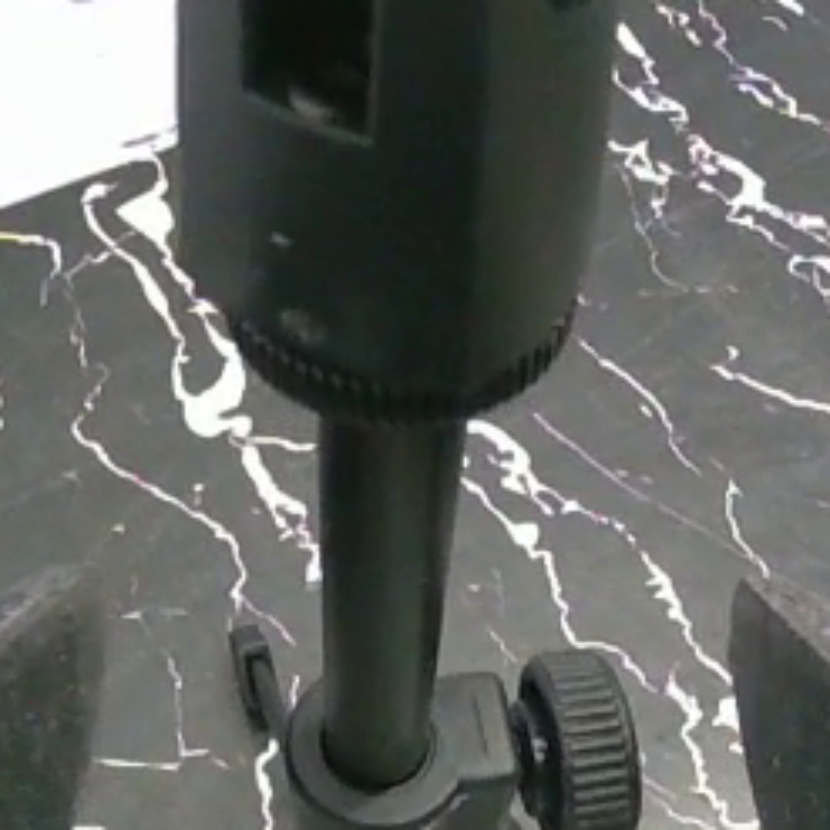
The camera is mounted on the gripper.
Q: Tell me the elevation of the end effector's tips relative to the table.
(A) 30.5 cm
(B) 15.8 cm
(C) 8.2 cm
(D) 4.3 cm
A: (B) 15.8 cm
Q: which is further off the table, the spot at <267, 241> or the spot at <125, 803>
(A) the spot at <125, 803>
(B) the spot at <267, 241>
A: (B) the spot at <267, 241>
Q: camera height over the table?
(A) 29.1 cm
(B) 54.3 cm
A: (A) 29.1 cm
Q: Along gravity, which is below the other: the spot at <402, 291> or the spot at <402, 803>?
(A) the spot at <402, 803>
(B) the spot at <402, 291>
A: (A) the spot at <402, 803>
